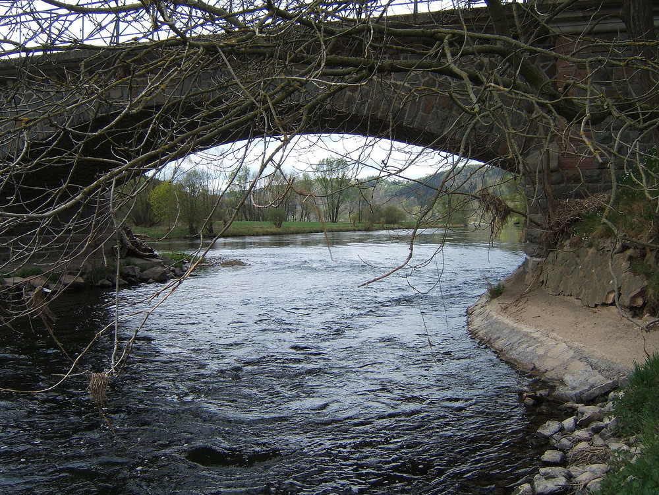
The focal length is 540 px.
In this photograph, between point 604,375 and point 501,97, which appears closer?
point 604,375

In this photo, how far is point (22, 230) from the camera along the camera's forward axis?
1605cm

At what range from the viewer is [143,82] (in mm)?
10328

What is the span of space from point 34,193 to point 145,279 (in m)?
4.43

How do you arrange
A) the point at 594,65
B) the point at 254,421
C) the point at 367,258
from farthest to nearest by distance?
the point at 367,258, the point at 594,65, the point at 254,421

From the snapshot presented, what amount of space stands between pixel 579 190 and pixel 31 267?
13722 mm

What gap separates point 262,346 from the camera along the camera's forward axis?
850 cm

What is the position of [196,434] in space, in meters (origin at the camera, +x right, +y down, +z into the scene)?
(-1.30, 1.81, 5.26)

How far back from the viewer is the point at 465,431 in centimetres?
511

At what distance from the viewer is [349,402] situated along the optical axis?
601cm

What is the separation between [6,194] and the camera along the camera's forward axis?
12.6 meters

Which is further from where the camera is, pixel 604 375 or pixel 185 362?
pixel 185 362

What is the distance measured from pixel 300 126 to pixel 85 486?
329 centimetres

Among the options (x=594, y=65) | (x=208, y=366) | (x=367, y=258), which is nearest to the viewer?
(x=208, y=366)

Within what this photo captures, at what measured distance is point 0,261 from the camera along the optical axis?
14.5 metres

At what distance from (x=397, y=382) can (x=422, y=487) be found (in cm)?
251

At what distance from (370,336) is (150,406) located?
403 centimetres

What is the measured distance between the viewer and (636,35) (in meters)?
7.10

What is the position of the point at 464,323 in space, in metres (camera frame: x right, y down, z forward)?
(2.44, 1.38, 9.80)

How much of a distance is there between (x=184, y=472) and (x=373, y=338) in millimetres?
4783

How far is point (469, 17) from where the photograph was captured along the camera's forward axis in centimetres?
827

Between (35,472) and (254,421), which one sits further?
(254,421)

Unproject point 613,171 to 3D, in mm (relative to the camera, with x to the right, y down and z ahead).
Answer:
(1703, -456, 3244)
